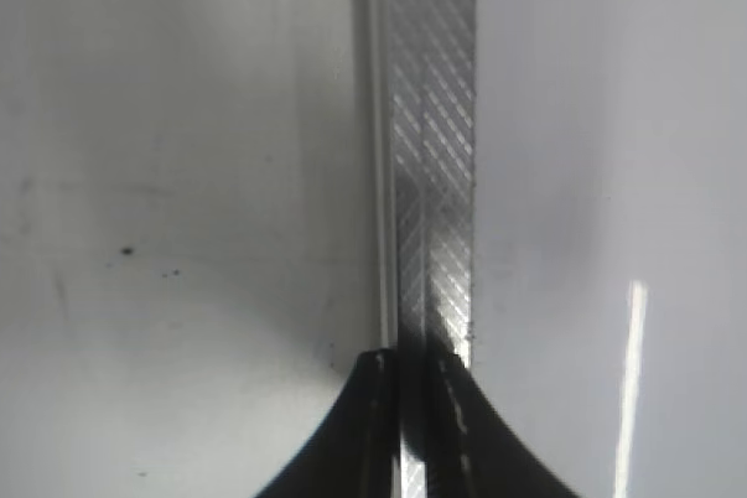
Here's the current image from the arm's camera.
Prompt: In the wrist cam, what up/down offset separates the end effector's pointing axis from the ridged grey frame strip @ <431, 148>? A rough figure will do.
Response: About 53 mm up.

Prompt: How far into the scene is the ridged grey frame strip @ <431, 148>, counting from the camera? A rough figure will do.
Response: Looks like 103 mm.

Prompt: how far is the ridged grey frame strip @ <431, 148> off the gripper centerline, left or right? A rough figure will do.
Response: 5 mm to the right or so.

